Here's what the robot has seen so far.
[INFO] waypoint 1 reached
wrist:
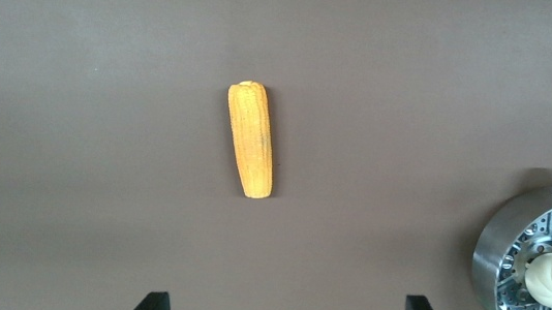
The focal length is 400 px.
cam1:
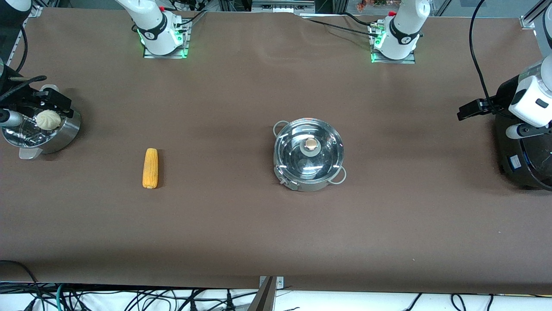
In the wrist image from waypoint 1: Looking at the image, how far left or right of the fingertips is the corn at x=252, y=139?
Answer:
It's 2.7in to the left.
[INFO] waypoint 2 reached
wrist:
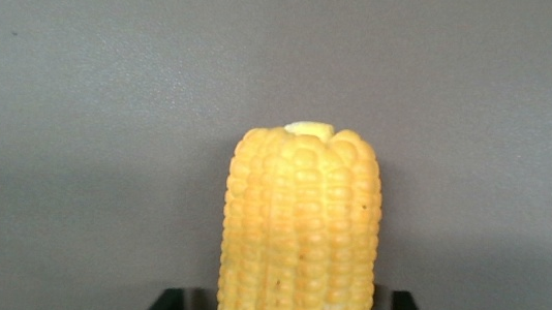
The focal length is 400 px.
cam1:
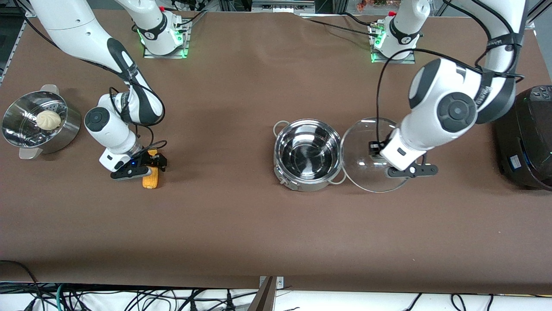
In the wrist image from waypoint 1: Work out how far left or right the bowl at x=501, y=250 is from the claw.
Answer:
10.0in to the right, more or less.
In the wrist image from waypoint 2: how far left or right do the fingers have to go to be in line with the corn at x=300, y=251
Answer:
0.2in to the right.
